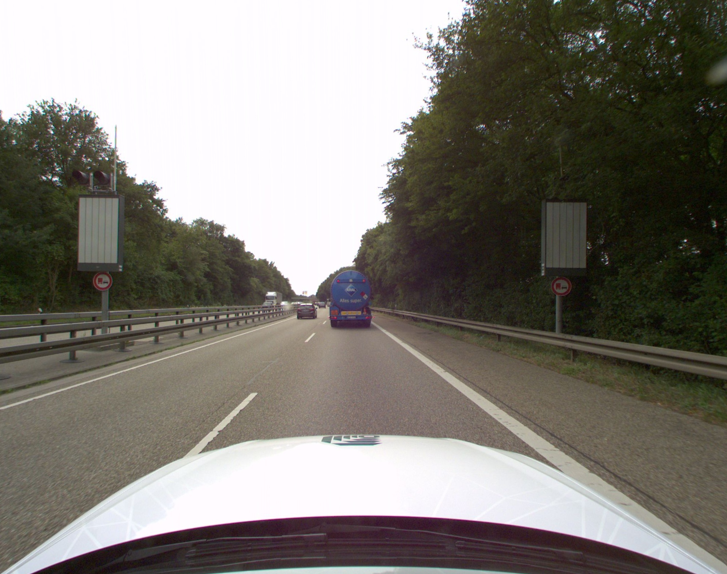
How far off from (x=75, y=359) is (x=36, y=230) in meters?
24.1

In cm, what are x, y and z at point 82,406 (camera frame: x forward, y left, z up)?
(513, 428, -180)

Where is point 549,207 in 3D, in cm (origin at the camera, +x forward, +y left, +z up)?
(1135, -569, 238)

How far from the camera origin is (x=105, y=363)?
8.75m

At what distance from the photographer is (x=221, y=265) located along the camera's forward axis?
69686mm

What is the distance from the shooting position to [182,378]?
7.04 metres

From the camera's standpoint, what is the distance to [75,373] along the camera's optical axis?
7543 millimetres

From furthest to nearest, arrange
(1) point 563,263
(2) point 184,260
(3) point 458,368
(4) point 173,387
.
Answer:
1. (2) point 184,260
2. (1) point 563,263
3. (3) point 458,368
4. (4) point 173,387

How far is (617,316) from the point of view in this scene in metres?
10.4

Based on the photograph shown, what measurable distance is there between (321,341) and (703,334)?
1068cm

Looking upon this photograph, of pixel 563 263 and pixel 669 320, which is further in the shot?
pixel 563 263

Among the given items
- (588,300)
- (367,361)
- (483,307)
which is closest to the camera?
(367,361)

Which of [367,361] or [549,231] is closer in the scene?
[367,361]

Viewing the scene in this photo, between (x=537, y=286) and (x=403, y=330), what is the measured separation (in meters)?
7.10

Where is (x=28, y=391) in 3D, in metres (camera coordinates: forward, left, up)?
(6.02, 6.05, -1.86)

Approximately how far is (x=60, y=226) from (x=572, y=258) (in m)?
35.6

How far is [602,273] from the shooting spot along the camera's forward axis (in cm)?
1132

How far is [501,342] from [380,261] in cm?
2447

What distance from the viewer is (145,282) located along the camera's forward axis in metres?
42.3

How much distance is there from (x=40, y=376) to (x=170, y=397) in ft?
12.6

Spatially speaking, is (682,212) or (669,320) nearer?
(669,320)

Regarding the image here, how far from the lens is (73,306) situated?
30.4 m

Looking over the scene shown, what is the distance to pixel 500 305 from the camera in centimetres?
1829
